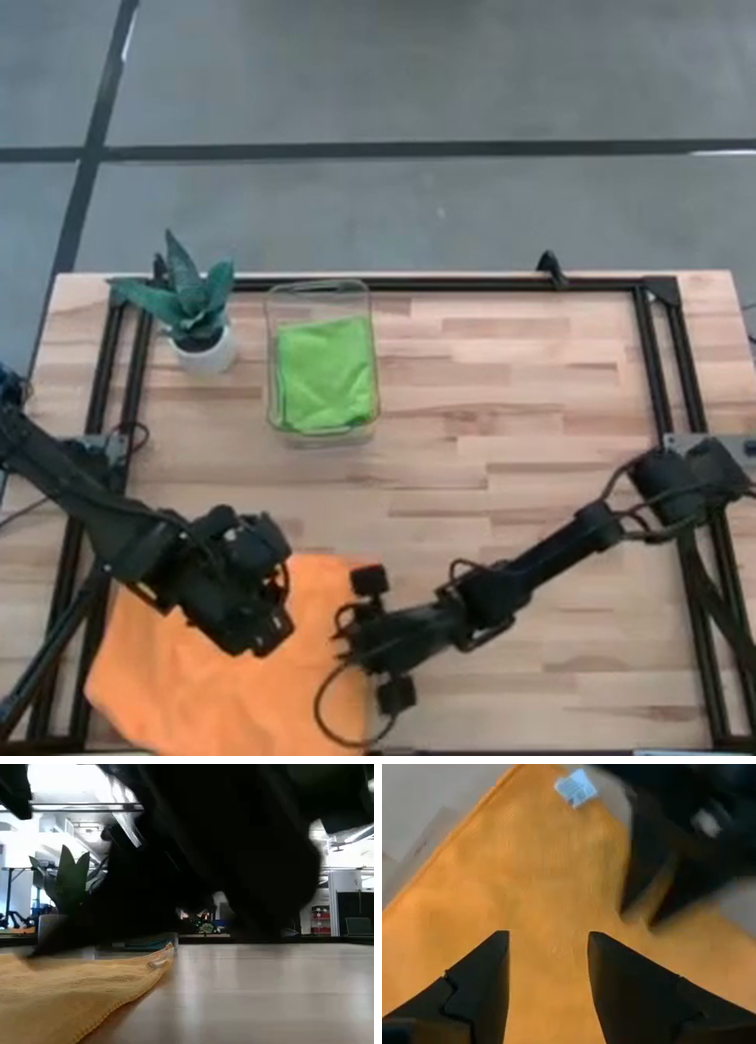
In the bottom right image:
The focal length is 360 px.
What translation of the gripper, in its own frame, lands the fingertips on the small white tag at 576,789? 33 millimeters right, 30 millimeters up and 175 millimeters forward to get there.
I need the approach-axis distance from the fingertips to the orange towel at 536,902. About 134 millimeters, forward only.
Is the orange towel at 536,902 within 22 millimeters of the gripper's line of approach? No.
